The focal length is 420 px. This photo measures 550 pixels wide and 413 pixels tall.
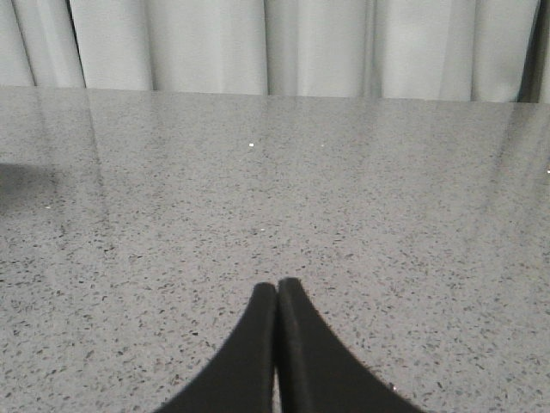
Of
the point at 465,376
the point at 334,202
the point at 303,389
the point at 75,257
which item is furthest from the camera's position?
the point at 334,202

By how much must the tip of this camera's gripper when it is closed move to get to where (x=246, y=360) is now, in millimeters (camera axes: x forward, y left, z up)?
(-41, 6, 3)

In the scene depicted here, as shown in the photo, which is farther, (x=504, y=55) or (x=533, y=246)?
(x=504, y=55)

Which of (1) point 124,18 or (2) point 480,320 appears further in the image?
(1) point 124,18

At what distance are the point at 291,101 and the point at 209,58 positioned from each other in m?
0.132

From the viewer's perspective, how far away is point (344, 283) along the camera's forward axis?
0.240 m

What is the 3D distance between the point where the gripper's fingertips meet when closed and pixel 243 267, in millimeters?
136

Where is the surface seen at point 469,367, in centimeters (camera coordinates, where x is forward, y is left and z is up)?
(19.0, -8.6, -7.6)

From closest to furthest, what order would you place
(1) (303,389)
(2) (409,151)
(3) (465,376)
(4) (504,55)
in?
1. (1) (303,389)
2. (3) (465,376)
3. (2) (409,151)
4. (4) (504,55)

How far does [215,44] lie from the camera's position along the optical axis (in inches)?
22.89

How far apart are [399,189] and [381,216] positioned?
0.166 feet

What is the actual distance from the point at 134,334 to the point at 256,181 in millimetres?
178

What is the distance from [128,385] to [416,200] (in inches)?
9.58

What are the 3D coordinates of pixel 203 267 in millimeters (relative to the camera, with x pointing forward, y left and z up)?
(250, 45, -41)

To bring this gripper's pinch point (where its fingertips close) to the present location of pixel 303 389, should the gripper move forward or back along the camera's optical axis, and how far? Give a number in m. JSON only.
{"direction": "back", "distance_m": 0.051}

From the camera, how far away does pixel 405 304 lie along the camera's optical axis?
0.226 meters

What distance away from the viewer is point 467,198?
33.7 centimetres

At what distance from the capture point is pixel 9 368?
185 mm

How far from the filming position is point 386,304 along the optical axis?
226 millimetres

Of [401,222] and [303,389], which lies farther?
[401,222]

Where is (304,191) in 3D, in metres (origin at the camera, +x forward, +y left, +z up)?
(0.342, -0.021, 0.005)

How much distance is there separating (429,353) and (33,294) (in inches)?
8.03

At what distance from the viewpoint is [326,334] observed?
0.276 ft

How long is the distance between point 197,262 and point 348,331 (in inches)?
3.88

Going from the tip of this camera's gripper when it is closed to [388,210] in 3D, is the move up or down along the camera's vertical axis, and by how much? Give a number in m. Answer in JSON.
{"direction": "up", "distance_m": 0.022}

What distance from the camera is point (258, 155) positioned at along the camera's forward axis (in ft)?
1.337

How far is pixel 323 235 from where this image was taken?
28.4cm
